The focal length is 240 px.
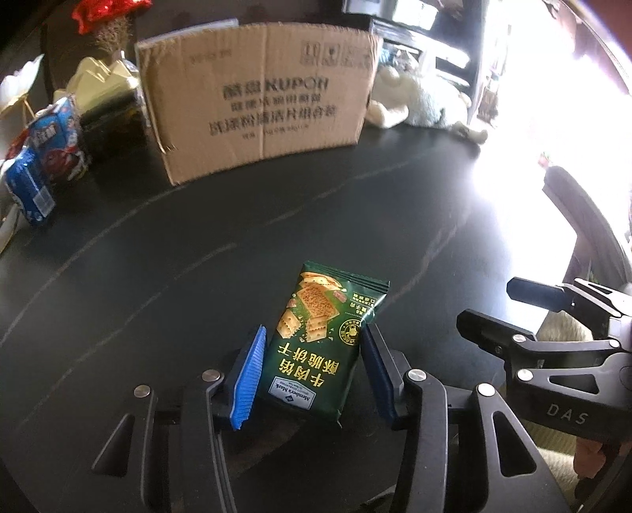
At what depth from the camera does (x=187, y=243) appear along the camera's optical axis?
0.575 feet

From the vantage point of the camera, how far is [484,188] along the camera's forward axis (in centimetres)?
27.9

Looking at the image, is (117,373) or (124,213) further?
(124,213)

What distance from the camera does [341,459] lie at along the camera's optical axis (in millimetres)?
106

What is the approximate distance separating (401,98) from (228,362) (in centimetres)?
44.4

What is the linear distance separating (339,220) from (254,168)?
0.110m

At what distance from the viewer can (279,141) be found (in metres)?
0.230

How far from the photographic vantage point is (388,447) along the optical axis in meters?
0.111

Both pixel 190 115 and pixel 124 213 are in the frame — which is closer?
pixel 190 115

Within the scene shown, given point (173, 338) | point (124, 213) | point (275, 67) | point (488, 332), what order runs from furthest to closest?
point (124, 213), point (275, 67), point (173, 338), point (488, 332)

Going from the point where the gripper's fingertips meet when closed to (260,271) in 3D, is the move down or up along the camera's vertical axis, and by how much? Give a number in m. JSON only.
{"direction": "up", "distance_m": 0.032}

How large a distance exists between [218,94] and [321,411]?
23.6 centimetres

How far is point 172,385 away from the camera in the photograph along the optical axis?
11.8cm

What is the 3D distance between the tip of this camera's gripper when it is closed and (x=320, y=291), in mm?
23

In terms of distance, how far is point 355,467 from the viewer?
0.339 feet

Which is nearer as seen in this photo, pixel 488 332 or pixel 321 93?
pixel 488 332

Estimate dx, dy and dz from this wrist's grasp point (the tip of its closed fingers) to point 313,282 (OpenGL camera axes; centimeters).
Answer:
(0.1, 2.7, -0.7)

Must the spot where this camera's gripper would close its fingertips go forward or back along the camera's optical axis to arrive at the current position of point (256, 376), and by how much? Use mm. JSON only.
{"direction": "back", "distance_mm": 33}

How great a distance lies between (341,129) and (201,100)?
162mm

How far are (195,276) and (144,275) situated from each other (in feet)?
0.152

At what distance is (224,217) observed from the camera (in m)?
0.193

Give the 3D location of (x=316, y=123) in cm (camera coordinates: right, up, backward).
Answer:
(0.4, 15.7, -22.9)

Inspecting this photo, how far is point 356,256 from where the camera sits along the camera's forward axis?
0.602ft

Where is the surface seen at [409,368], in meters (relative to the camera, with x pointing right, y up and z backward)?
(0.038, -0.039, -0.084)

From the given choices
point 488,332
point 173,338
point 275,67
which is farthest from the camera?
point 275,67

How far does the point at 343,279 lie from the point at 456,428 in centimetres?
13.1

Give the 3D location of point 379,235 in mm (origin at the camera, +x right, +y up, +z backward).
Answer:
(56, 27, -198)
